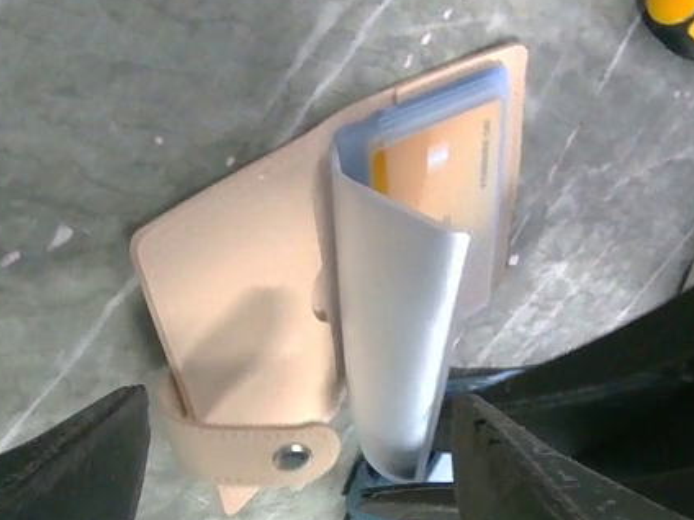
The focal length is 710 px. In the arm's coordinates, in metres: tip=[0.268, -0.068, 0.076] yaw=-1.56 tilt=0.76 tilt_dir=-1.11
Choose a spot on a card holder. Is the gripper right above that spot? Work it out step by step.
Card holder: pixel (234, 255)
Going straight down, the gripper lands at: (160, 292)
Error right in the picture: about 0.023 m
Error up in the picture: about 0.004 m
Picture right, in the arm's axes = (cos(yaw), sin(yaw)) = (cos(-1.56), sin(-1.56)) = (0.011, -1.000)
Picture up, in the arm's axes = (-sin(yaw), cos(yaw)) = (1.000, 0.011)
Move = error right * picture right + error up * picture up = 0.023 * (0.011, -1.000) + 0.004 * (1.000, 0.011) = (0.004, -0.023) m
Goal = tip + move = (0.268, -0.068) + (0.004, -0.023) = (0.272, -0.091) m
Distance to move = sqrt(0.004^2 + (-0.023)^2) = 0.023 m
Lined up (within 0.02 m)? 0.023 >= 0.02, so no
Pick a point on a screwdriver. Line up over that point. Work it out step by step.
Screwdriver: pixel (693, 7)
Going straight down, the gripper lands at: (160, 292)
Error right in the picture: about 0.216 m
Error up in the picture: about 0.052 m
Picture right, in the arm's axes = (cos(yaw), sin(yaw)) = (cos(-1.56), sin(-1.56)) = (0.011, -1.000)
Picture up, in the arm's axes = (-sin(yaw), cos(yaw)) = (1.000, 0.011)
Move = error right * picture right + error up * picture up = 0.216 * (0.011, -1.000) + 0.052 * (1.000, 0.011) = (0.054, -0.215) m
Goal = tip + move = (0.268, -0.068) + (0.054, -0.215) = (0.322, -0.283) m
Distance to move = sqrt(0.054^2 + (-0.215)^2) = 0.222 m
Lined up already (within 0.02 m)? 0.222 >= 0.02, so no
